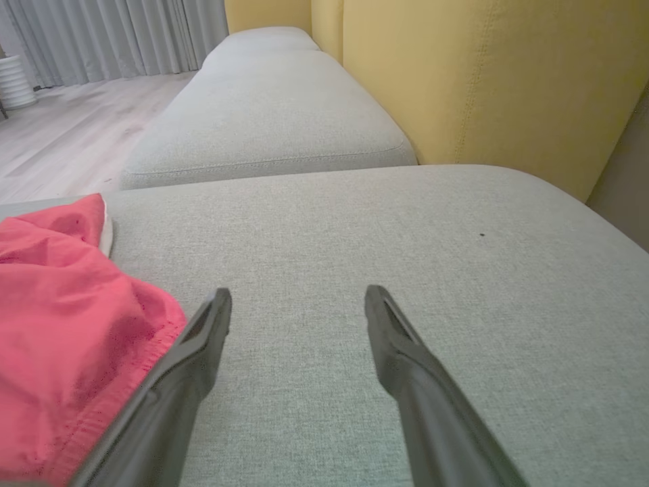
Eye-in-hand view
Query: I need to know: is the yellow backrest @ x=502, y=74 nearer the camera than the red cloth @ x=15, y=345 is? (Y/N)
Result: N
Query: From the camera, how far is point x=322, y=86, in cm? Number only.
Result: 86.6
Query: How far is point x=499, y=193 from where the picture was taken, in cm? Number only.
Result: 39.1
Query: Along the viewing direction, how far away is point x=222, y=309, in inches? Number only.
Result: 3.9
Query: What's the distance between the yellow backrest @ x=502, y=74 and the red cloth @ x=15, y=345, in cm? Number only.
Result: 63.0
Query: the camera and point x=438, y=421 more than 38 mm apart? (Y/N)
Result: Y
